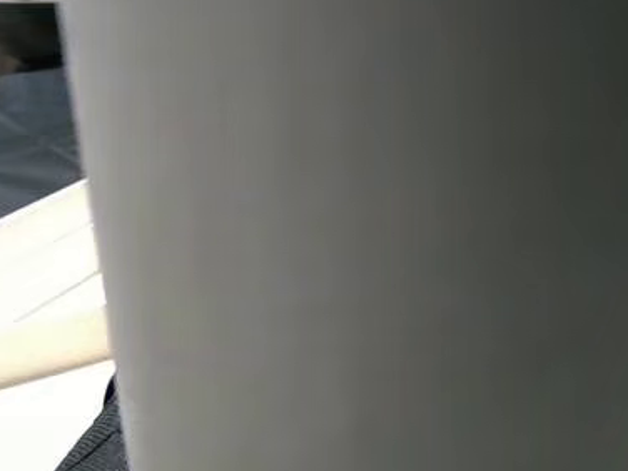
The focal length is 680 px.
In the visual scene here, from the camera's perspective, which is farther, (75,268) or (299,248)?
(75,268)

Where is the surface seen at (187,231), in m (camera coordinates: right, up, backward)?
(-0.009, 0.000, -0.050)

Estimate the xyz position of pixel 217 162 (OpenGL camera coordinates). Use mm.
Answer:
(-7, 5, -47)

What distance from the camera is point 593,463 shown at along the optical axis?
5.4cm

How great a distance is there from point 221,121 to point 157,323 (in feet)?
0.060

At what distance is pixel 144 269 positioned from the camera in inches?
2.10

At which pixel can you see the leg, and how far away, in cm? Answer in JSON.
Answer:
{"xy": [401, 202], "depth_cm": 4.6}

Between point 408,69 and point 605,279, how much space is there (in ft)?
0.065

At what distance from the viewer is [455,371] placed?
0.164ft

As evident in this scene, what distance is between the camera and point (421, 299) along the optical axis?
0.158 feet

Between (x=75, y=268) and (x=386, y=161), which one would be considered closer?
(x=386, y=161)

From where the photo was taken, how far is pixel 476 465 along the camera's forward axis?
53mm

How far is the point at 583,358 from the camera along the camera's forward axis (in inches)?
1.96

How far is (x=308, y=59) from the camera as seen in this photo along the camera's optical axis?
43 mm

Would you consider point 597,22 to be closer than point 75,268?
Yes

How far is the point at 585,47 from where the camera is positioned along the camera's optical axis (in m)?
0.043
